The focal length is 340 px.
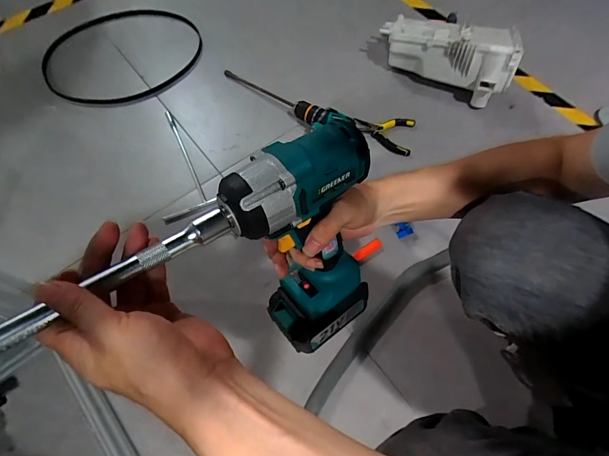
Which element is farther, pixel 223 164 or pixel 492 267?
pixel 223 164

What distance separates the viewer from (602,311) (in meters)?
0.292

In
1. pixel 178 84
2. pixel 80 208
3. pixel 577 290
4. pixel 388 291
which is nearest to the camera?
pixel 577 290

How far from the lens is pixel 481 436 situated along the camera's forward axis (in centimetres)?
30.0

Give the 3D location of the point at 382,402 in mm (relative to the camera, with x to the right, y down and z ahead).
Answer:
(133, 300, 591)

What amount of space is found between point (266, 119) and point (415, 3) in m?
0.612

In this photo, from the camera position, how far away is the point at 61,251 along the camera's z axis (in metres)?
0.711

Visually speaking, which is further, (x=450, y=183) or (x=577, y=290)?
(x=450, y=183)

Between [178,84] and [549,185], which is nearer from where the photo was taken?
[549,185]

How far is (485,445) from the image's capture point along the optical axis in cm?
28.9

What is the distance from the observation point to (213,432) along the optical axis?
195 mm

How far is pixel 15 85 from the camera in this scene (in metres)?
0.962

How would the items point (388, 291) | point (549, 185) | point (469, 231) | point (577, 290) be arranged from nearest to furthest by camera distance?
point (577, 290) < point (469, 231) < point (549, 185) < point (388, 291)

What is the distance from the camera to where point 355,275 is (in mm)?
398

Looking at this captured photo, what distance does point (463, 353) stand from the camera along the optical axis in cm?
63.7

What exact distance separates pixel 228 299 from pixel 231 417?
18.68 inches

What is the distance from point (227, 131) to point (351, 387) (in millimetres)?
619

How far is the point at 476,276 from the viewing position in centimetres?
31.7

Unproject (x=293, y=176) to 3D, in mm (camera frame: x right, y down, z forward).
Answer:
(-8, -38, 253)

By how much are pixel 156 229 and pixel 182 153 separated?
0.192 metres

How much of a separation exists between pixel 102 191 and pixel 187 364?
0.687m

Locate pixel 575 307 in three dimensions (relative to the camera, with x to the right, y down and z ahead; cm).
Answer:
(23.2, 6.8, 29.3)

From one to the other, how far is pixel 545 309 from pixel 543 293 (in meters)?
0.018
